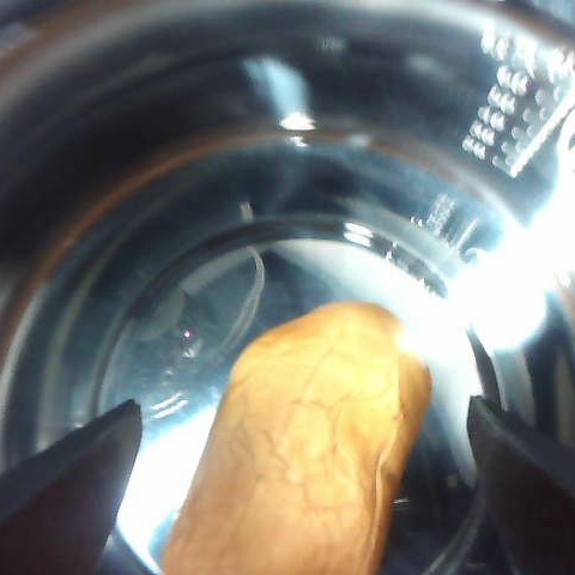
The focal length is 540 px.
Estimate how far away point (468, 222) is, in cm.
17.3
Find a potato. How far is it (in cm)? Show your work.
Location: (325, 401)
Edge pixels: (214, 422), (399, 478)
Size in pixels = sqrt((399 - 214)^2 + (478 - 422)^2) = 193 px
Actual size: about 4.2 cm
Distance from the camera = focal length * actual size / size in pixels = 540 * 4.2 / 193 = 11.8 cm
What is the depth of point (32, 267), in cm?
17.3
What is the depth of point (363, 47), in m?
0.142
